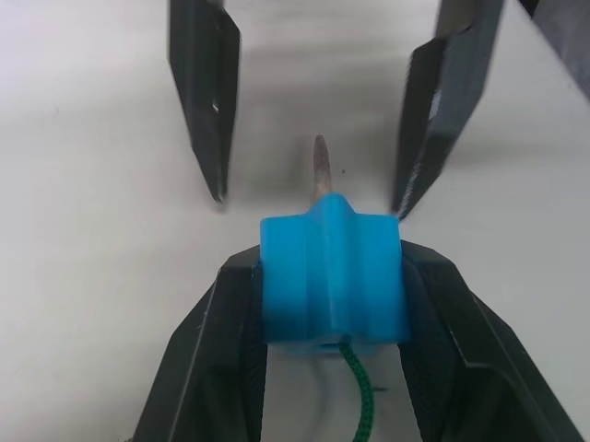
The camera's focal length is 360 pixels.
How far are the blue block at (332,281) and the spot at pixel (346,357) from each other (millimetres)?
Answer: 22
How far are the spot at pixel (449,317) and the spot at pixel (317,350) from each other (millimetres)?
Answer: 34
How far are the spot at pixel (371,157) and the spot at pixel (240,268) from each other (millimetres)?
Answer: 63
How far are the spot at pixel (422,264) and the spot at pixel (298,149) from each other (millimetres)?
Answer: 62
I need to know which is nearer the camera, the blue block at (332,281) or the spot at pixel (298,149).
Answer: blue block at (332,281)
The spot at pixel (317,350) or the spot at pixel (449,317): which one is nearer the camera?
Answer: spot at pixel (449,317)
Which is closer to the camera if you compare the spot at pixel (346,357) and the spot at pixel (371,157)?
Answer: spot at pixel (346,357)
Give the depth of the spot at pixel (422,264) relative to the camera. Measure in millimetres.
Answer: 73
